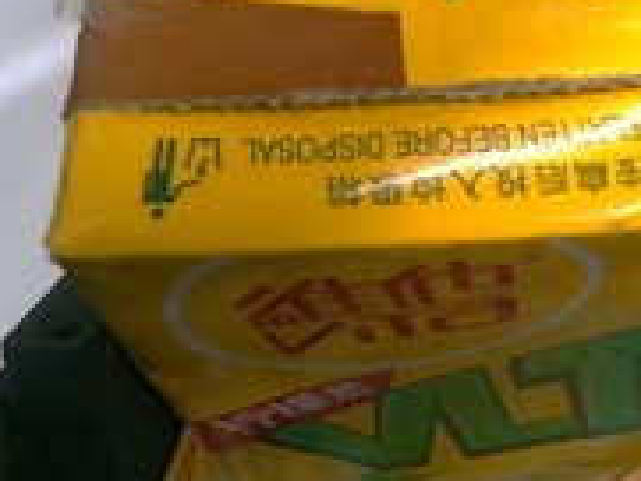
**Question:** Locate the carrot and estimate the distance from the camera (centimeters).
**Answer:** I can't tell, because I don't see any carrot.

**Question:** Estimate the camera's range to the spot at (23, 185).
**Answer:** The depth at the spot at (23, 185) is 23.3 cm.

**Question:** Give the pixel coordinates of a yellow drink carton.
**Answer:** (476, 157)

